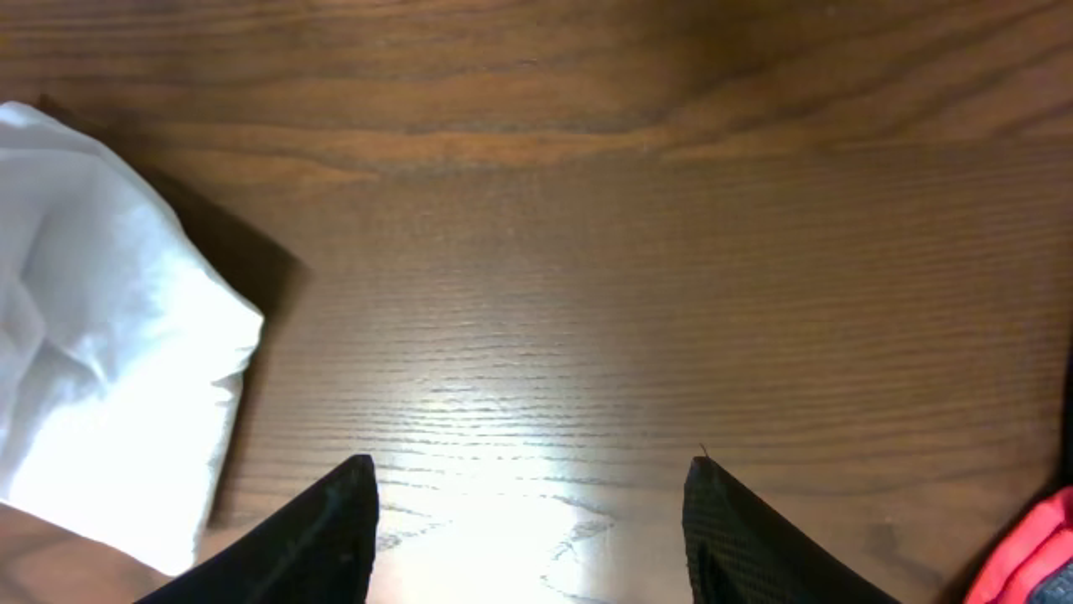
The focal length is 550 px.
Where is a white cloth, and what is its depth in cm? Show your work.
Location: (131, 333)
Endpoints: (130, 170), (130, 554)
Apparent span = 554 - 170 = 384 px
Physical span ≈ 20.7 cm
Distance from the camera = focal length · physical span / apparent span = 550 · 20.7 / 384 = 29.6 cm
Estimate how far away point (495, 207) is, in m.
0.268
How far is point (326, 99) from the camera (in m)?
0.271
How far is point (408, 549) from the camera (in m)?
0.295
